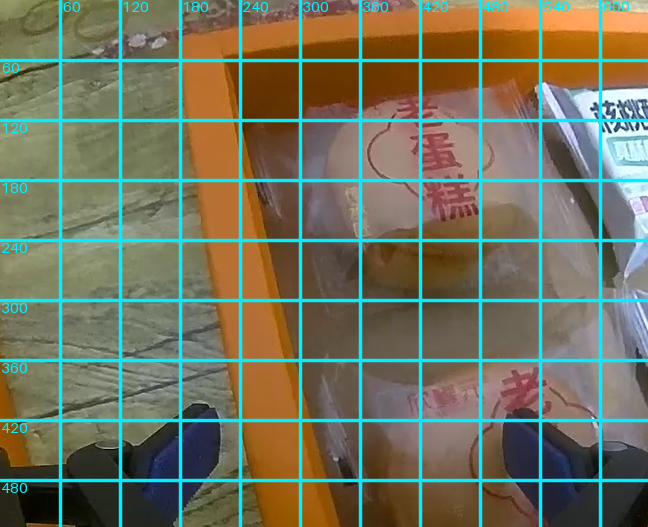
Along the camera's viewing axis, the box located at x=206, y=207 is 17 cm out.
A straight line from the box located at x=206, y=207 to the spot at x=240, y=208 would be 1 cm long.
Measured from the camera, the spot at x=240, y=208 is 17 cm away.
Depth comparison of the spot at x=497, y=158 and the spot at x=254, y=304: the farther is the spot at x=497, y=158.
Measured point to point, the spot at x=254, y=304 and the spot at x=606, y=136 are 17 cm apart.
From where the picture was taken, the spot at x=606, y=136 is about 22 cm away.
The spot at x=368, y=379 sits 18 cm from the camera.
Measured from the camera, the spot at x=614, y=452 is 9 cm away.
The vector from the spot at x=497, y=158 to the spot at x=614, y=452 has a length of 12 cm.
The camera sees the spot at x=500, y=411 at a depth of 16 cm.
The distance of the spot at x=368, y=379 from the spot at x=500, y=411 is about 4 cm.
